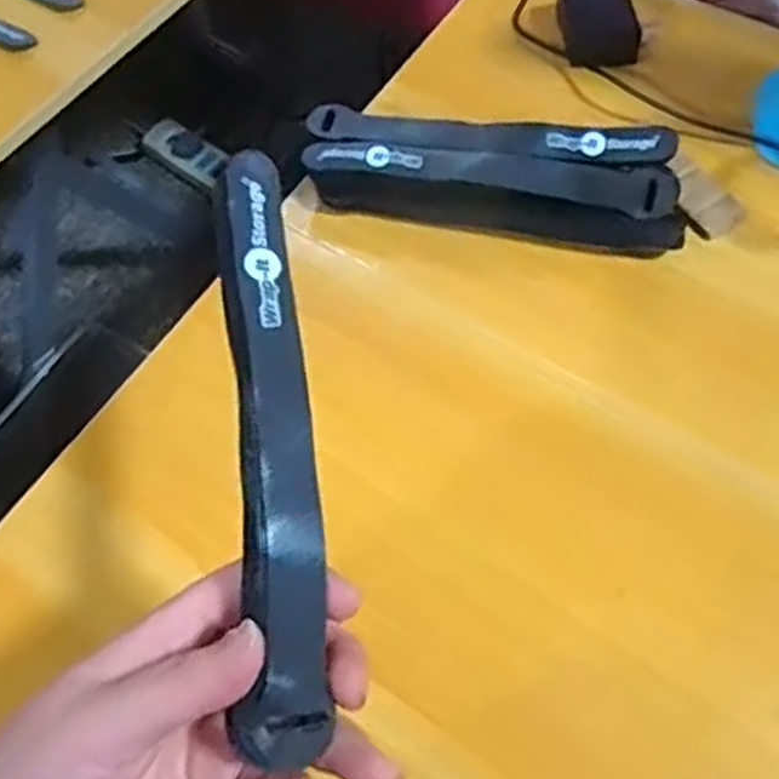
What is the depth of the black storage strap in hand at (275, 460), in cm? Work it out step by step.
Opposite edges: (267, 156), (283, 771)
Real size: about 20.2 cm
Size in pixels = sqrt((283 - 267)^2 + (771 - 156)^2) = 615 px
Focal length: about 890 px
Distance from the camera = focal length * real size / size in pixels = 890 * 20.2 / 615 = 29.2 cm
